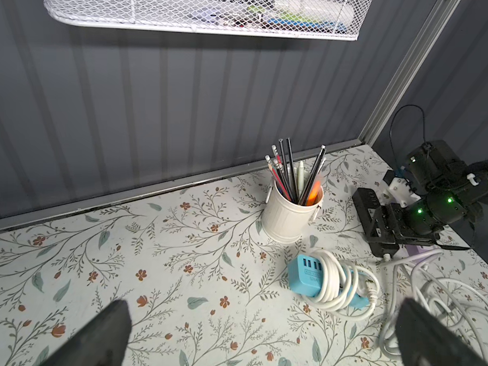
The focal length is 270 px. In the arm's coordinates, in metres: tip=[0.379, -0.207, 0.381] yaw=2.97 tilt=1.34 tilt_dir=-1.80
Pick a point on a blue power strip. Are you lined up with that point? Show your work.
Blue power strip: at (306, 274)
Going straight down, the gripper lands: below the picture
Error right in the picture: about 0.139 m
Error up in the picture: about 0.182 m
Picture right, in the arm's axes = (cos(yaw), sin(yaw)) = (cos(2.97), sin(2.97)) = (-0.985, 0.171)
Picture up, in the arm's axes = (-sin(yaw), cos(yaw)) = (-0.171, -0.985)
Move = error right * picture right + error up * picture up = 0.139 * (-0.985, 0.171) + 0.182 * (-0.171, -0.985) = (-0.168, -0.156) m
New position = tip + move = (0.379, -0.207) + (-0.168, -0.156) = (0.211, -0.363) m
Distance to move = sqrt((-0.168)^2 + (-0.156)^2) = 0.229 m
Lined up (within 0.02 m)? 0.229 >= 0.02, so no
